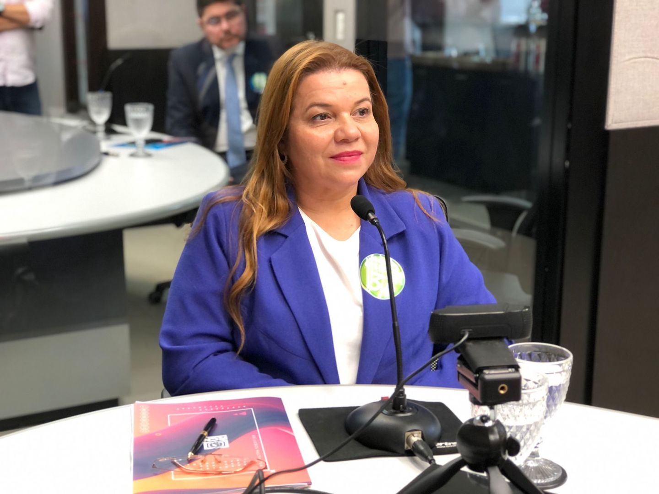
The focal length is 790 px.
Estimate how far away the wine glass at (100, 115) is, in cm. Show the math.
Edges: (98, 90), (101, 140)
Physical size ~ 16.1 cm
Size in pixels = sqrt((101 - 98)**2 + (140 - 90)**2) = 50 px
Distance from the camera = focal length * physical size / size in pixels = 790 * 16.1 / 50 = 254.4 cm
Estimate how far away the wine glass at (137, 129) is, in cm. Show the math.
Edges: (138, 102), (138, 157)
Physical size ~ 18.2 cm
Size in pixels = 157 - 102 = 55 px
Distance from the camera = focal length * physical size / size in pixels = 790 * 18.2 / 55 = 261.4 cm
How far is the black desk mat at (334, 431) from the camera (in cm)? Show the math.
Edges: (306, 432), (461, 423)
Physical size ~ 21.4 cm
Size in pixels = sqrt((461 - 306)**2 + (432 - 423)**2) = 155 px
Distance from the camera = focal length * physical size / size in pixels = 790 * 21.4 / 155 = 109.1 cm
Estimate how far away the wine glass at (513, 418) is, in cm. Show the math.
Edges: (471, 416), (524, 367)
Physical size ~ 8.6 cm
Size in pixels = sqrt((524 - 471)**2 + (416 - 367)**2) = 72 px
Distance from the camera = focal length * physical size / size in pixels = 790 * 8.6 / 72 = 94.4 cm
